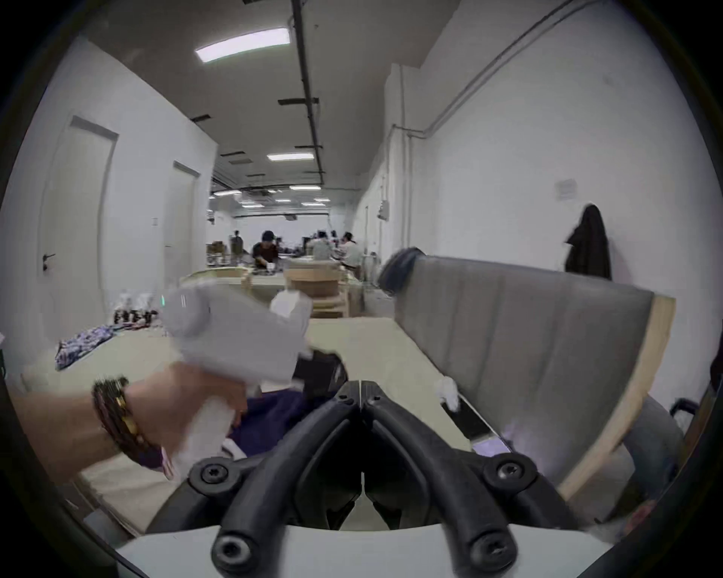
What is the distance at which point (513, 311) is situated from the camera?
1.167ft

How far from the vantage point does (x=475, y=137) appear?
1984mm

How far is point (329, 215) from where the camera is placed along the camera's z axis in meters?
6.89

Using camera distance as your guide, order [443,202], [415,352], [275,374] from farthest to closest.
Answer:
[443,202], [415,352], [275,374]

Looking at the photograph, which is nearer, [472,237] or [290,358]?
[290,358]

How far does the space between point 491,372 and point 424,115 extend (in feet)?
15.50

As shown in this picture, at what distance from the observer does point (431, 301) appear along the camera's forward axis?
72.6 centimetres

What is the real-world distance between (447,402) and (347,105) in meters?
6.46

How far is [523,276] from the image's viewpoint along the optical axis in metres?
0.34

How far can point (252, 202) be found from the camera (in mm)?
6397

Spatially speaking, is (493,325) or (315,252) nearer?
(493,325)

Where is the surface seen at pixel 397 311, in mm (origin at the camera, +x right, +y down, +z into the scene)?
(191, 116, 1122)

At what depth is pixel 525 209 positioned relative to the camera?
1471mm

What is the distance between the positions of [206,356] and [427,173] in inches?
167.29

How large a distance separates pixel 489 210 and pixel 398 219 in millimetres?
1926

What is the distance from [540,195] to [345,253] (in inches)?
160.14

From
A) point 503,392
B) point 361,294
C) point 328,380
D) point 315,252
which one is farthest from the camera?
point 315,252

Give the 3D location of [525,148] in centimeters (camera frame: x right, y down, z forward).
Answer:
(150.6, -129.2, 128.8)

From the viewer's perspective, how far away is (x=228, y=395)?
14.5 centimetres

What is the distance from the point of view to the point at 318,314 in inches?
69.65

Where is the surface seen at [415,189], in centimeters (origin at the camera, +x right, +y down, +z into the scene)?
(98.6, -185.0, 358.3)

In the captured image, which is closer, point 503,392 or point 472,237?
point 503,392

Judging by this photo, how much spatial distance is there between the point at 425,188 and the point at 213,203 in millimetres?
7137
